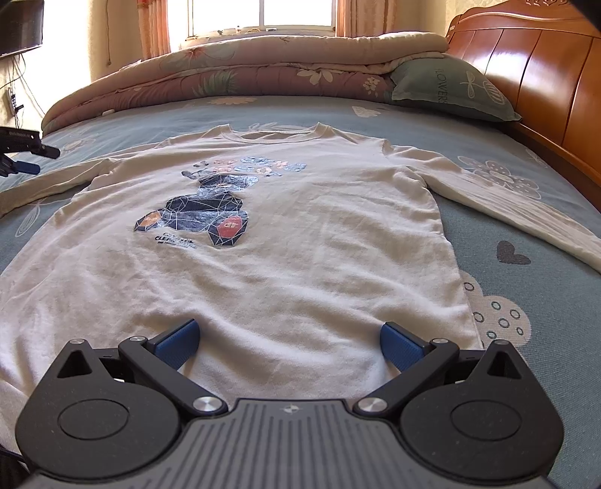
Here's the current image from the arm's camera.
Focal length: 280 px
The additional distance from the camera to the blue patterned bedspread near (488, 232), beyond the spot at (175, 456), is 18 cm.
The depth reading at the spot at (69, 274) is 17 cm.
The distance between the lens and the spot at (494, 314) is 15 cm.
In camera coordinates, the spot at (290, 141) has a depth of 39 cm.
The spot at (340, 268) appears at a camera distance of 19 cm.
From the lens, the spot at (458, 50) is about 92 cm away.
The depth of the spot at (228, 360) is 13 cm.
